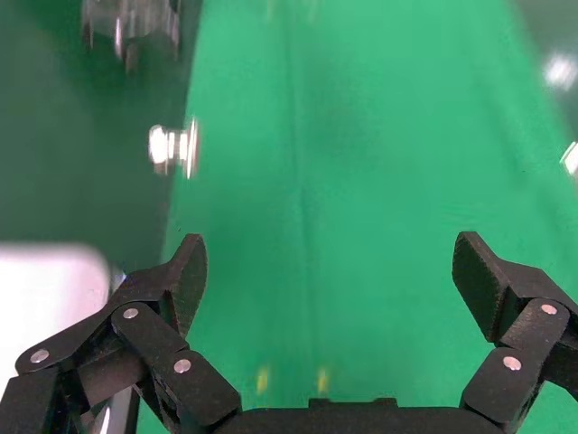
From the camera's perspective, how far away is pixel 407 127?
0.577 metres

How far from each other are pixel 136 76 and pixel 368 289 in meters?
0.493

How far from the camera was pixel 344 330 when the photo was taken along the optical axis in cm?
43.9

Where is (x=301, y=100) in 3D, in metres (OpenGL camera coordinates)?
(0.019, 0.177, -0.602)

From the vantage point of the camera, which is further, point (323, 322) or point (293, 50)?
point (293, 50)

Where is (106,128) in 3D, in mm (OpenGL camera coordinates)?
(-269, 130, -592)

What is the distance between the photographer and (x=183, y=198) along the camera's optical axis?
52.8cm

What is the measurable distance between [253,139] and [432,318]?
33.7cm

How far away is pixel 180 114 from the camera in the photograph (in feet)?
1.968

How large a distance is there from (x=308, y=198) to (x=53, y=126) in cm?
40.0

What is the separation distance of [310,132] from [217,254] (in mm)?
224

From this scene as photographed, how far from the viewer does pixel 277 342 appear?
43.5 cm

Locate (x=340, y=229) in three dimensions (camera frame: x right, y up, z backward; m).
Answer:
(0.065, -0.016, -0.499)

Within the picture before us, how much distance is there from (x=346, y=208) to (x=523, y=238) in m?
0.228

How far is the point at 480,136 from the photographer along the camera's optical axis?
56.8cm

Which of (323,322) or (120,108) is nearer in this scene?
(323,322)

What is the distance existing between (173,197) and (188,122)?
129mm

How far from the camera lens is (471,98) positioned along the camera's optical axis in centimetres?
60.6

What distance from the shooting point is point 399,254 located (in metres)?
0.481

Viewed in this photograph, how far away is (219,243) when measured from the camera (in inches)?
19.47
